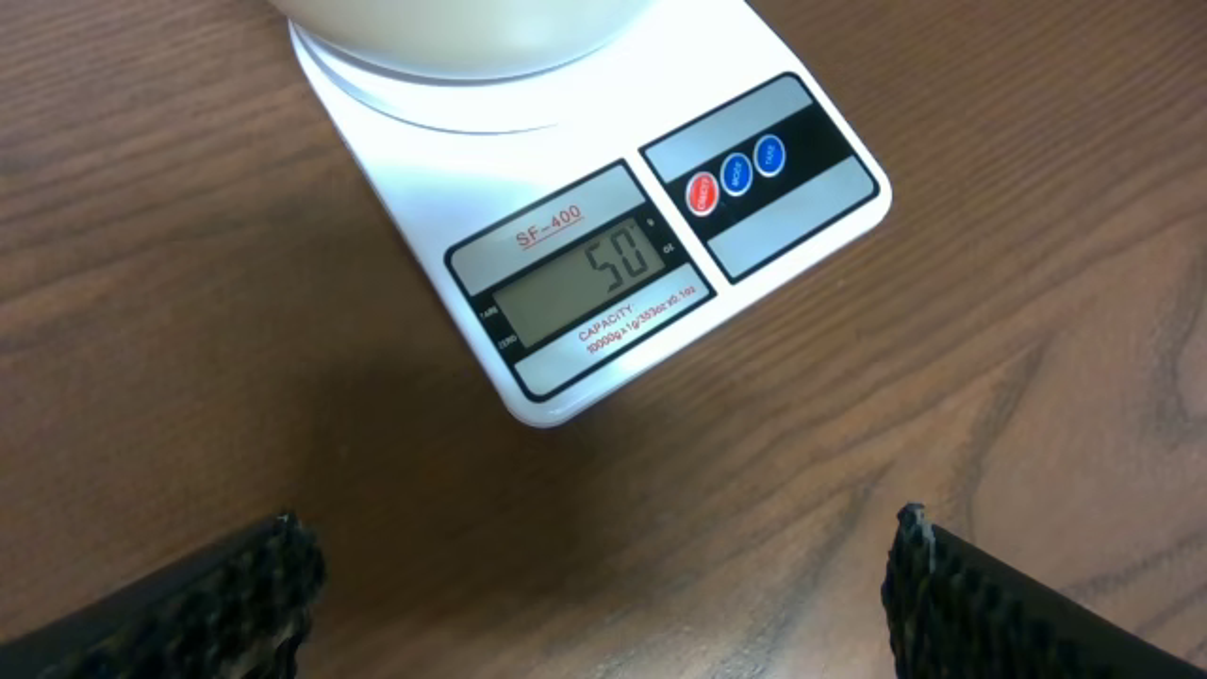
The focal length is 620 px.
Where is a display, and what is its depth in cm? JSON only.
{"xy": [600, 270], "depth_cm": 19.0}
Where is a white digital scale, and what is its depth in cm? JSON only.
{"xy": [617, 189], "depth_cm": 19.7}
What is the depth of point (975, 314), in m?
0.212
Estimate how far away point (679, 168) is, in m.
0.201
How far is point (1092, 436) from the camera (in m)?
0.199
